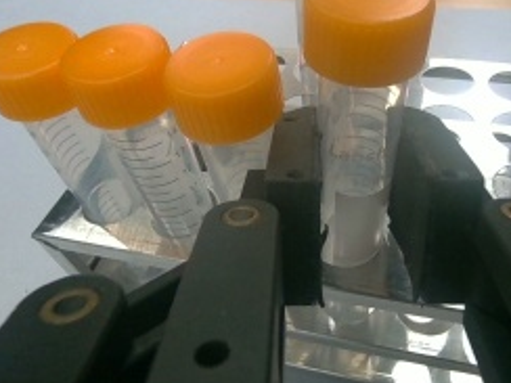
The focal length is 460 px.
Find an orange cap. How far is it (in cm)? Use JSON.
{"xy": [223, 72], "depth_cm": 8.2}
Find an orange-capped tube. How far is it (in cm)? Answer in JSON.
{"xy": [369, 7], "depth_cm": 5.9}
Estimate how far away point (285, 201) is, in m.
0.076
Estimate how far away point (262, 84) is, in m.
0.083
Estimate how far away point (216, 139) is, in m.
0.081
